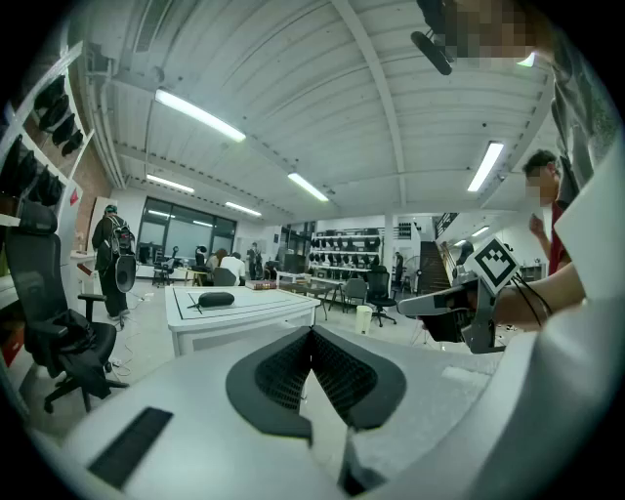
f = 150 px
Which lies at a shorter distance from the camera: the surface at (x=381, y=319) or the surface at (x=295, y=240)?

The surface at (x=381, y=319)

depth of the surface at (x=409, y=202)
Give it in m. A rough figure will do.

Approx. 3.3 metres

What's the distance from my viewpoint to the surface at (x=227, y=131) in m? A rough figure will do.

Approx. 1.4 metres

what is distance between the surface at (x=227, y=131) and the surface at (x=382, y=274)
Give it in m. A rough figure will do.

Approx. 3.6 metres

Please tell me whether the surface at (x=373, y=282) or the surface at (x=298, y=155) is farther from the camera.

The surface at (x=373, y=282)

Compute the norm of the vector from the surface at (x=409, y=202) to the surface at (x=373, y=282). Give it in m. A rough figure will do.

Approx. 2.3 metres

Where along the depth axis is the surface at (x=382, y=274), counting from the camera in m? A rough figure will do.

Approx. 3.0 metres

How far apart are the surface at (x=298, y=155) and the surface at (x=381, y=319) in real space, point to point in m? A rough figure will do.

Approx. 3.6 metres

